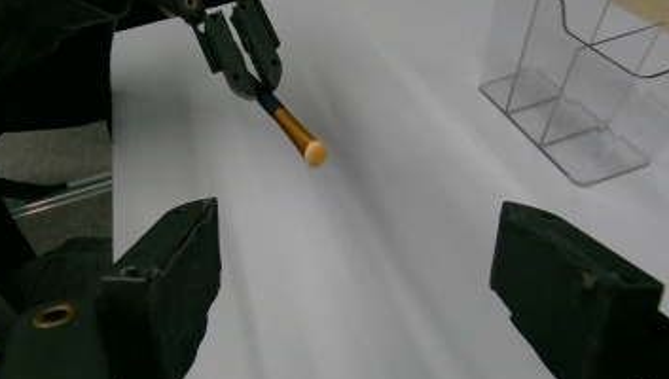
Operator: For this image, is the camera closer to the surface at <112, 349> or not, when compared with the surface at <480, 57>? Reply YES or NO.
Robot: YES
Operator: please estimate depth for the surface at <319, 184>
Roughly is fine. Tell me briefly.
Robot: Estimated at 12 inches.
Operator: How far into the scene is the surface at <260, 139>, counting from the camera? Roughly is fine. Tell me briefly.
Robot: 13 inches, roughly.
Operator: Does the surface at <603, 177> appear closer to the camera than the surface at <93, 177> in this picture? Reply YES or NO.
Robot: YES
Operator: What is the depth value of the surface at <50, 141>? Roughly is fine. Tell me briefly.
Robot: Estimated at 46 inches.
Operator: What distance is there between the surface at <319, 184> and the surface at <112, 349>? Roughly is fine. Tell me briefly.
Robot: Around 9 inches.
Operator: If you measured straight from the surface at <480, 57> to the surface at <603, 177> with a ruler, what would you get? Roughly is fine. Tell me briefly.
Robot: Roughly 6 inches.
